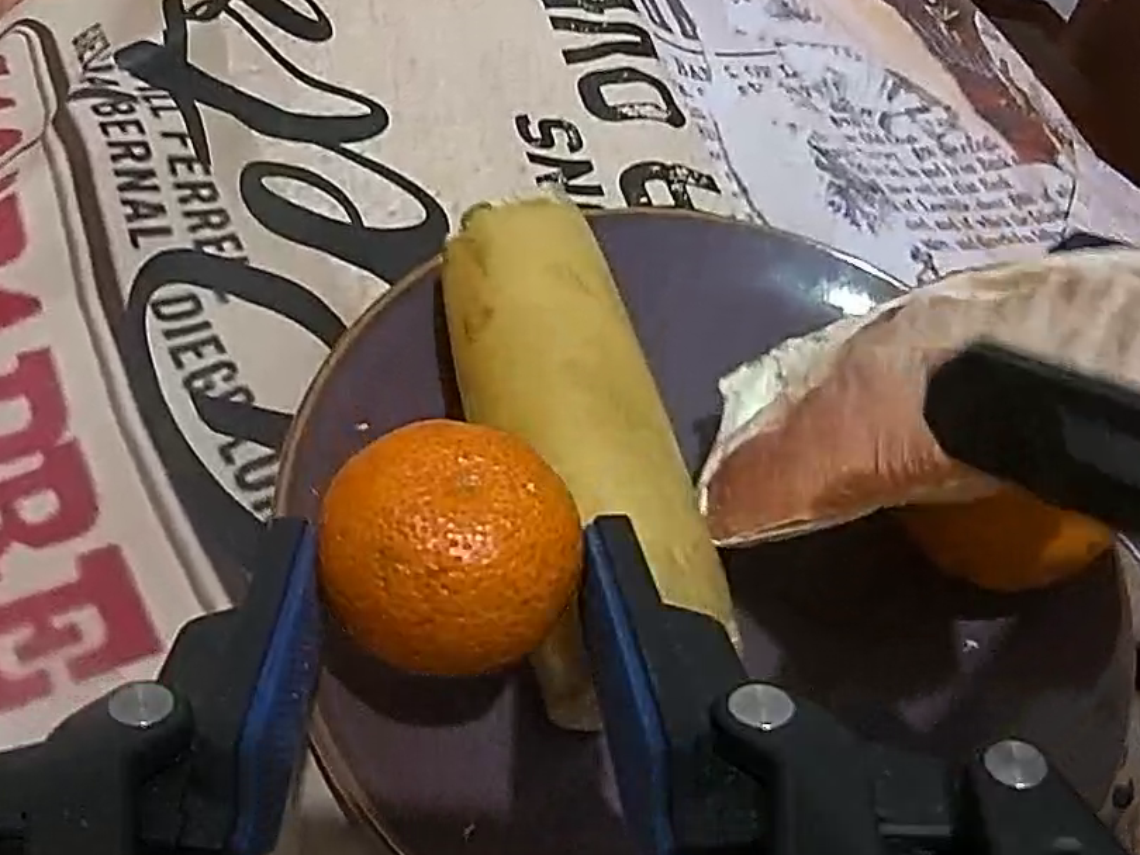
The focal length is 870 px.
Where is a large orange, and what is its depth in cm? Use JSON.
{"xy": [444, 530], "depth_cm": 10.8}
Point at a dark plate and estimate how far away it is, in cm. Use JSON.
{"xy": [483, 796], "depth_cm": 13.0}
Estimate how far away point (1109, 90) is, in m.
1.679
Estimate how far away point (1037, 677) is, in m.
0.151
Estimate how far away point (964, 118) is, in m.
0.325
